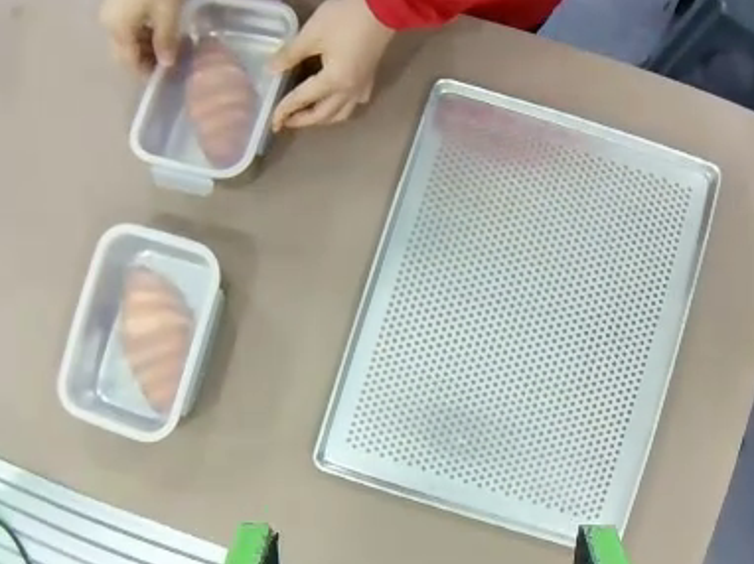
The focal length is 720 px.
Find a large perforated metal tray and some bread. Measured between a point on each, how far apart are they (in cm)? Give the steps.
Large perforated metal tray: pixel (516, 338), depth: about 68.3 cm
Bread: pixel (156, 324), depth: about 64.7 cm
Offset in the image plane: about 34.3 cm
Depth offset = 68.3 - 64.7 = 3.6 cm
Distance = sqrt(offset in the image plane^2 + depth offset^2) = sqrt(34.3^2 + 3.6^2) = 34.5 cm
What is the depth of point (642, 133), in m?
0.692
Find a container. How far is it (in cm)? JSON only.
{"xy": [99, 389], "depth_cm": 68.1}
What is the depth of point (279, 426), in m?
0.686
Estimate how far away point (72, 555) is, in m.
0.826
